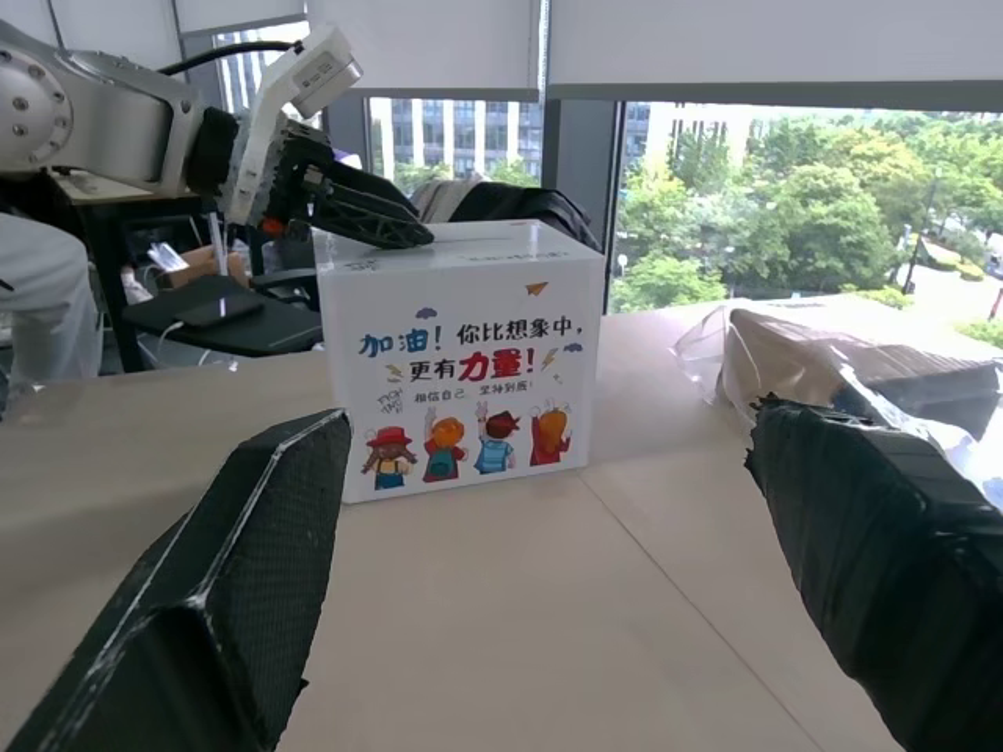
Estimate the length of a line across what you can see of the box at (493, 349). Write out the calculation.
Real span ≈ 15.2 cm
Opposite edges: (331, 367), (596, 338)
Span in the image = sqrt((596 - 331)^2 + (367 - 338)^2) = 267 px
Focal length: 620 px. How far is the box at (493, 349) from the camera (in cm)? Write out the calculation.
Distance = focal length * real span / span in the image = 620 * 15.2 / 267 = 35.3 cm
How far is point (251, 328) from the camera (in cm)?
92.6
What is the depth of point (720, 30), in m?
0.688
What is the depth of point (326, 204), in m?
0.348
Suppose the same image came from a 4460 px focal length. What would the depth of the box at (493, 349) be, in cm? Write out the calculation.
Distance = focal length * real span / span in the image = 4460 * 15.2 / 267 = 253.9 cm
